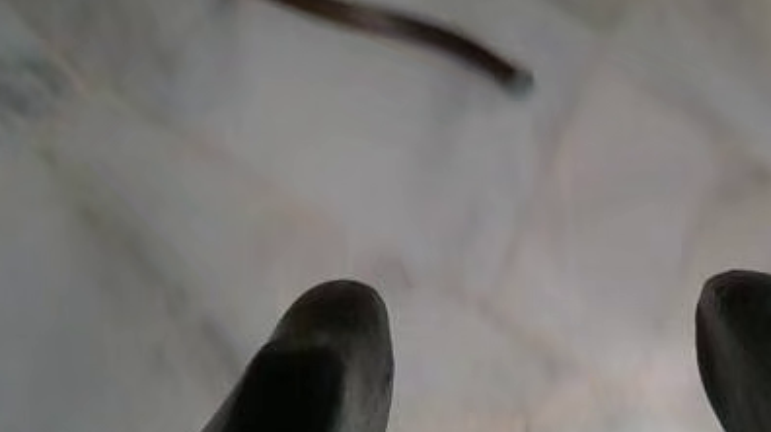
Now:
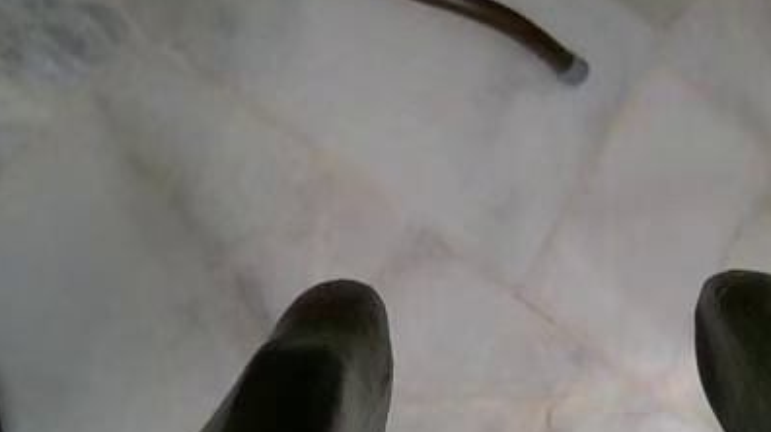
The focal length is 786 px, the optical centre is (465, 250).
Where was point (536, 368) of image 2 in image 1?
[508, 382]
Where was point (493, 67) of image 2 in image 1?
[439, 85]
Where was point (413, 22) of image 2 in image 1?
[355, 48]
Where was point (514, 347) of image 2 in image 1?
[485, 363]
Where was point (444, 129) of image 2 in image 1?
[395, 151]
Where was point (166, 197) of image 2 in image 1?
[121, 246]
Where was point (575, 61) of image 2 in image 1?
[518, 70]
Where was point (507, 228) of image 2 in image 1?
[467, 245]
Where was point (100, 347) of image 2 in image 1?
[66, 404]
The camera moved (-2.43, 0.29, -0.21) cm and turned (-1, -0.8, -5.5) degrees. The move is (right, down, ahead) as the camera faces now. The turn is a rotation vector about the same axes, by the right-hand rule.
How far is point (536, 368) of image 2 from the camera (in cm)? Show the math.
Same point in image 1: (508, 382)
Lens distortion: small
With the camera's turn undone = (508, 382) rotated by (1, 0.8, 5.5) degrees = (507, 372)
Parallax in x = 507 - 536 = -29 px
Pixels from centre = 507 - 465 = 42 px
Depth = (focal length · move right - pixels from centre · move ahead) / parallax = (786 · (-2.43) - 42 · (-0.21)) / (-29) = (-1909.98 - (-8.82)) / (-29) = -1901.16 / (-29) = 65.6 cm
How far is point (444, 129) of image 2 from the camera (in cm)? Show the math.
Same point in image 1: (395, 151)
Lens distortion: small
With the camera's turn undone = (395, 151) rotated by (1, 0.8, 5.5) degrees = (416, 131)
Parallax in x = 416 - 444 = -28 px
Pixels from centre = 416 - 465 = -49 px
Depth = (focal length · move right - pixels from centre · move ahead) / parallax = (786 · (-2.43) - (-49) · (-0.21)) / (-28) = (-1909.98 - 10.29) / (-28) = -1920.27 / (-28) = 68.6 cm
